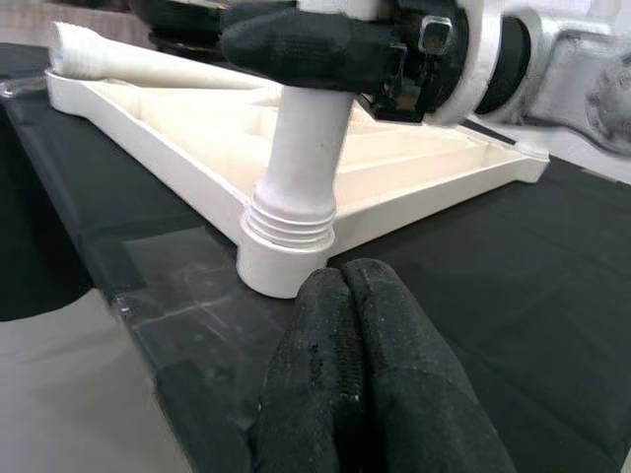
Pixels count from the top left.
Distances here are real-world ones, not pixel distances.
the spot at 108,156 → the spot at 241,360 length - 23.2 centimetres
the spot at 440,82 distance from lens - 14.8 centimetres
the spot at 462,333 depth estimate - 21.7 centimetres
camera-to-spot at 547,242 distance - 35.4 centimetres
